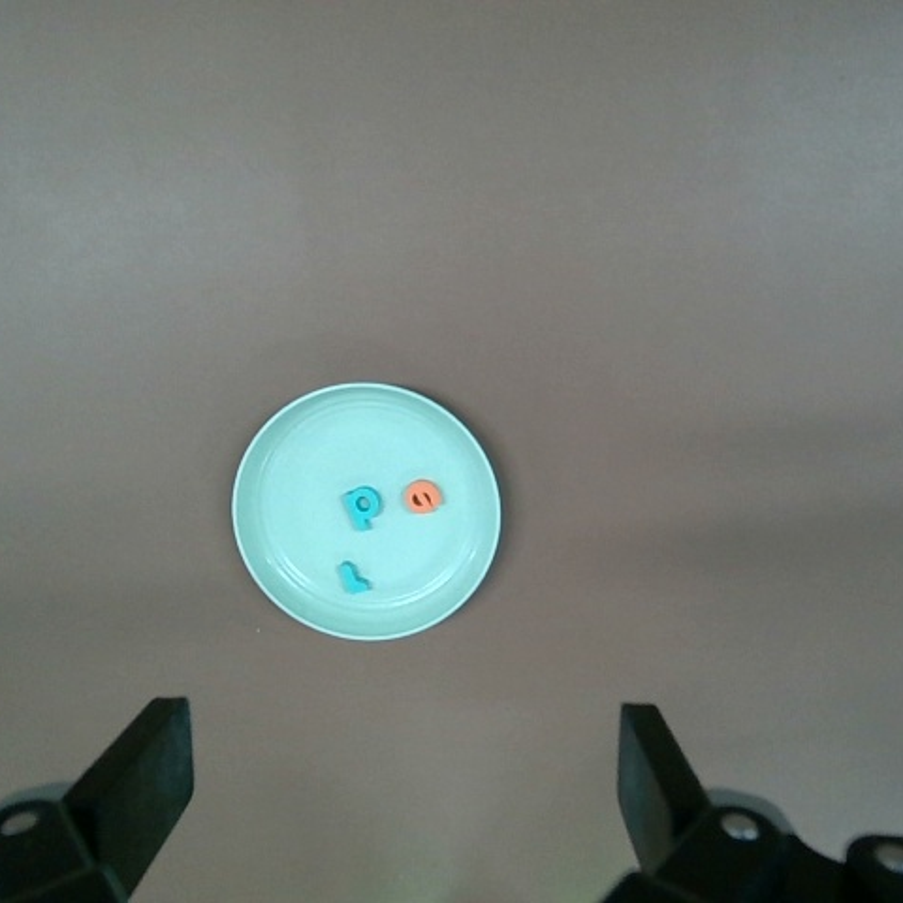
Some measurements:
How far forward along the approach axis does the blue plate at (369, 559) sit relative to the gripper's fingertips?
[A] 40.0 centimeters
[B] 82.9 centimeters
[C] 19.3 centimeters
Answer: A
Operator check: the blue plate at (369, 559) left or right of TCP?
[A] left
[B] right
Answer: A
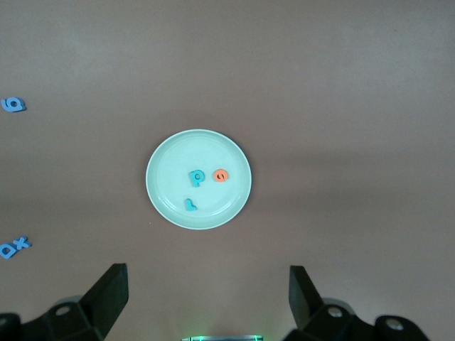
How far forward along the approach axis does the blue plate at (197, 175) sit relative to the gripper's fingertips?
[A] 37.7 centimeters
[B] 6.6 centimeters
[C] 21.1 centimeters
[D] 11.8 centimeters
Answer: A
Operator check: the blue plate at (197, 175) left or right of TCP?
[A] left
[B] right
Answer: A
